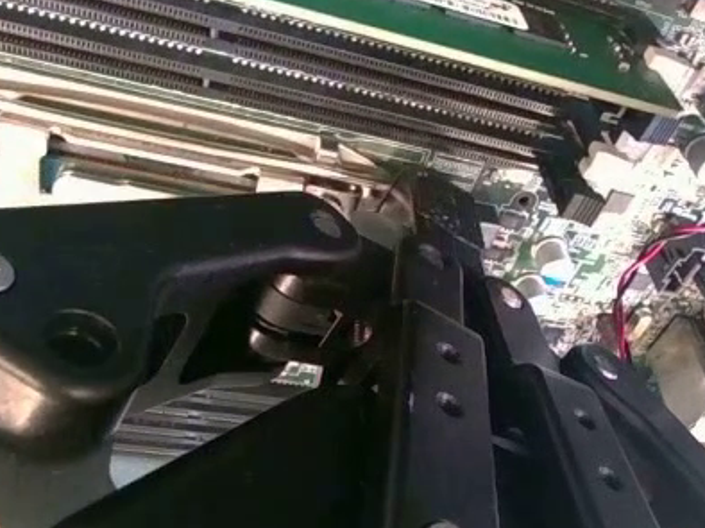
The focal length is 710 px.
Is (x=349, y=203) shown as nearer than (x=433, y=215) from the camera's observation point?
No

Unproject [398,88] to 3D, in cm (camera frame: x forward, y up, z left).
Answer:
(13.4, 3.4, -0.9)

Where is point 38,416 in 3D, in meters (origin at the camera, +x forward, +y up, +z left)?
(0.068, -0.014, 0.029)

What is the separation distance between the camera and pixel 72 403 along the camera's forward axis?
6.8 centimetres

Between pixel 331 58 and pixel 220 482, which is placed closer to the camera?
pixel 220 482

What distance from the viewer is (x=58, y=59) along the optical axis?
128 millimetres

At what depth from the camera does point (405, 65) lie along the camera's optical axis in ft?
0.43

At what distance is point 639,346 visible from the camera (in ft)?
0.64

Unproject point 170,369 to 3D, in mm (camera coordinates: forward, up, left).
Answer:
(100, -15, 25)

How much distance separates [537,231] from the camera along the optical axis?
16.4 centimetres

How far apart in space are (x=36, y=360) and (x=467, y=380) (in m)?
0.05

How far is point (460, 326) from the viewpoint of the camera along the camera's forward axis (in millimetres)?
99

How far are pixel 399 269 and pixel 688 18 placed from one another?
75mm

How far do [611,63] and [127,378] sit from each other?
3.40 inches

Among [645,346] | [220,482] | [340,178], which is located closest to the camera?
[220,482]

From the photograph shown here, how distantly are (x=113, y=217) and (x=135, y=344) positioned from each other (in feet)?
0.07

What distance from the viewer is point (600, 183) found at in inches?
5.19

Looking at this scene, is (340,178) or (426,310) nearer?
(426,310)

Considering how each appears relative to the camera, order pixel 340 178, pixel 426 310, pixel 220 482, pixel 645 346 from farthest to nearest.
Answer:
pixel 645 346
pixel 340 178
pixel 426 310
pixel 220 482

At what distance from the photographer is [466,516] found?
2.71 inches

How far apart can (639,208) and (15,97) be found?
134 millimetres

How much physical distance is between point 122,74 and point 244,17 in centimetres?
2.6

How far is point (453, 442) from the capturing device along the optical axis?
7.7 cm
